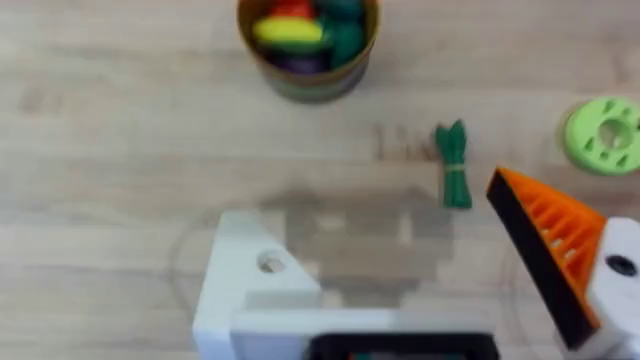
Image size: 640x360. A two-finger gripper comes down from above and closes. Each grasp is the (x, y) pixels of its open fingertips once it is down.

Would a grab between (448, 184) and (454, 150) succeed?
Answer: No

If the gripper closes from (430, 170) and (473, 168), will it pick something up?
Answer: Yes

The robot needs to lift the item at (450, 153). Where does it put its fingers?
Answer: [[433, 168], [470, 166]]

